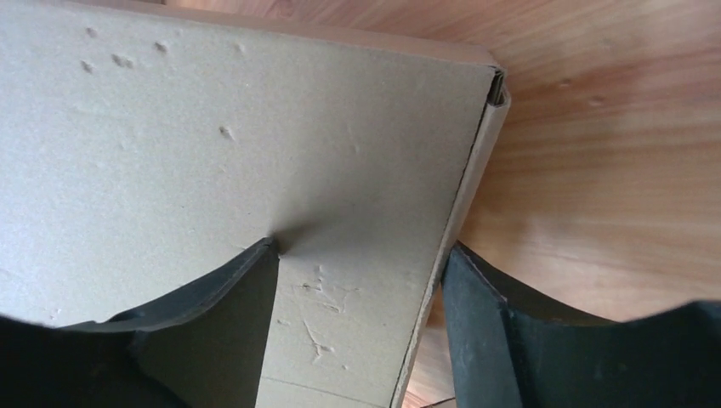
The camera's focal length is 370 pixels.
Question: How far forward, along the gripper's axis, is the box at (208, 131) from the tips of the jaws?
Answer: Close to 0.4in.

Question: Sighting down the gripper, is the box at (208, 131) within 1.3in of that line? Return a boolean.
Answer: False

